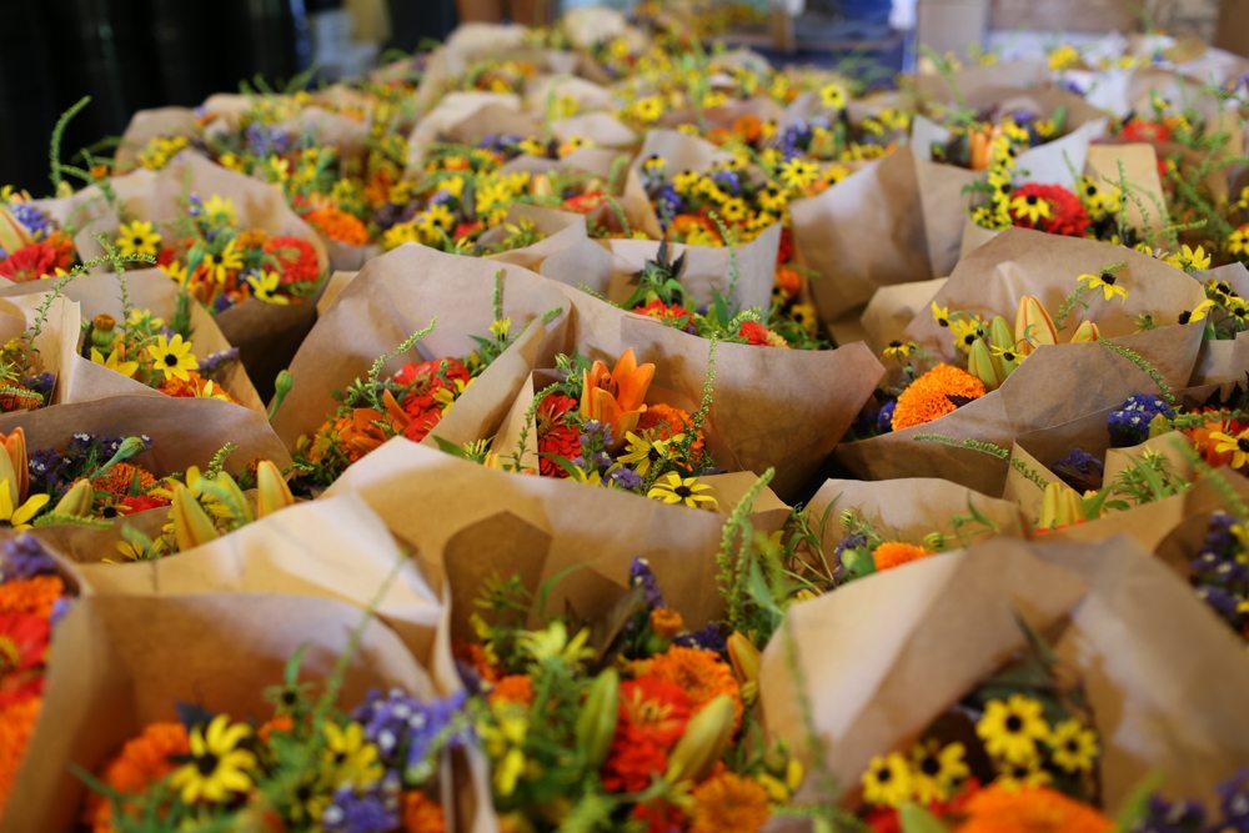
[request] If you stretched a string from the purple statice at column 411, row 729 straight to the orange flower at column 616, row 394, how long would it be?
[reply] 441 millimetres
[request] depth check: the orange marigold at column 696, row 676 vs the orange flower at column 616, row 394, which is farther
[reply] the orange flower
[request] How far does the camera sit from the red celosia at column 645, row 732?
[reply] 933 millimetres
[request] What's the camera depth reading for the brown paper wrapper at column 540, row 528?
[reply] 1036 millimetres
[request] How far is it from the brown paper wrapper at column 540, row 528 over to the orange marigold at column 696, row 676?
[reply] 139 millimetres
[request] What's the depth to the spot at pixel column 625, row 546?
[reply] 1053 millimetres
